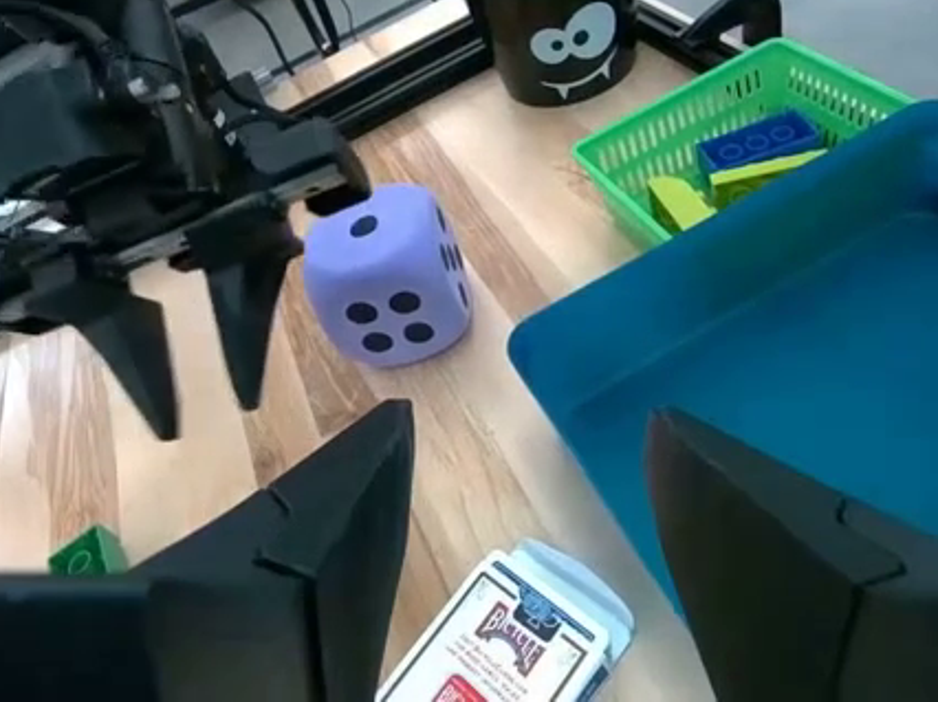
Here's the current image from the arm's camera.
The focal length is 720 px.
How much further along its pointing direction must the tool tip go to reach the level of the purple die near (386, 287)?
approximately 26.9 cm
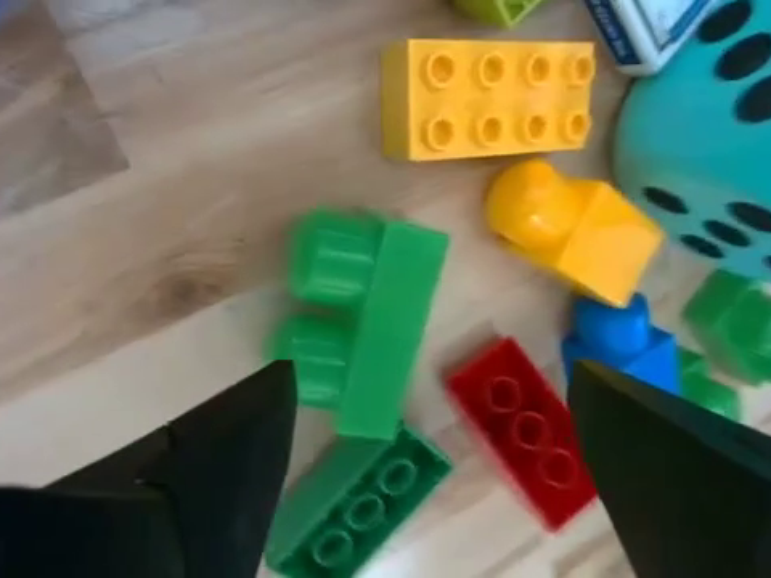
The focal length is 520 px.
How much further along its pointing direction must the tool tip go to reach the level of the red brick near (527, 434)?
approximately 6.6 cm
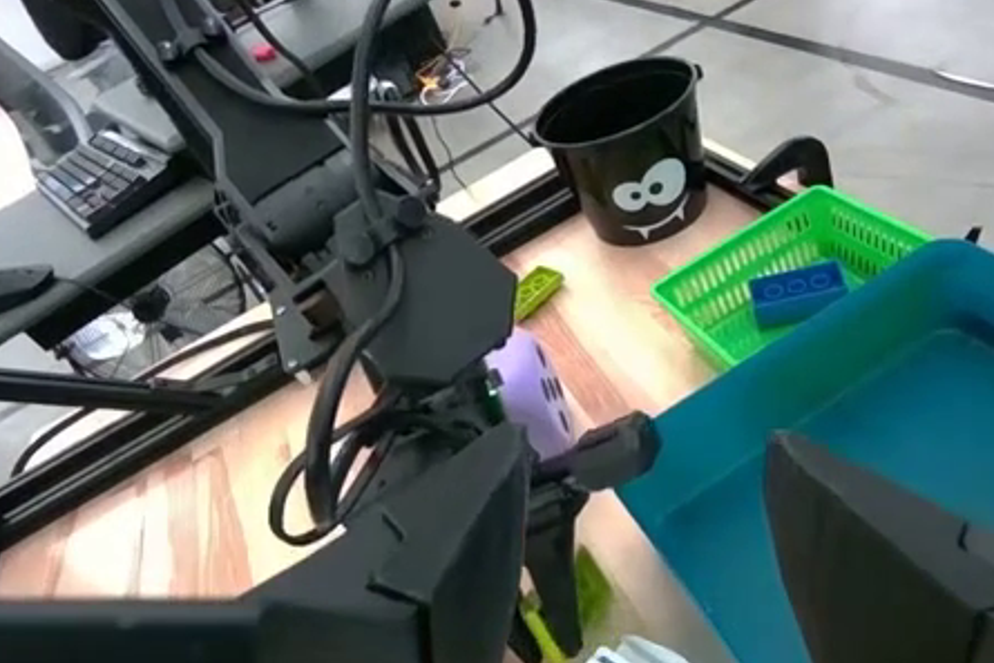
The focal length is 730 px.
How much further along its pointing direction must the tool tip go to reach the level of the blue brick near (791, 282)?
approximately 37.0 cm
